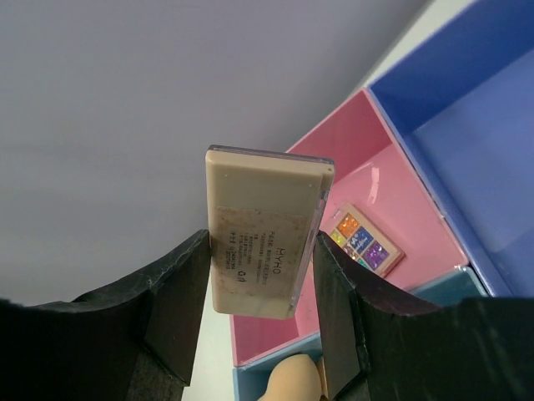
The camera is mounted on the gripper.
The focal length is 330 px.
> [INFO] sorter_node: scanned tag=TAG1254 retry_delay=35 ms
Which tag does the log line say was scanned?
The scanned tag was TAG1254.
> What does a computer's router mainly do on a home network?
Directs data between devices and the internet.
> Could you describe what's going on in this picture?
Two black gripper fingers are holding up a beige rectangular case with printed text on it. Below it are open compartments in pink, blue and teal, and the pink one holds a small palette of colourful squares. A plain grey surface fills the left side of the view.
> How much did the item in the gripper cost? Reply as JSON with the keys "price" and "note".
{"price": null, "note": "The price can't be told from the photo."}
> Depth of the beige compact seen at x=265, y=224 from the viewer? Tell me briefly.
It's roughly 13.0 cm from the lens.
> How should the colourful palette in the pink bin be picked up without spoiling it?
By its edges, avoiding the coloured squares.
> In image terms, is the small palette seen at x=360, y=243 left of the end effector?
No
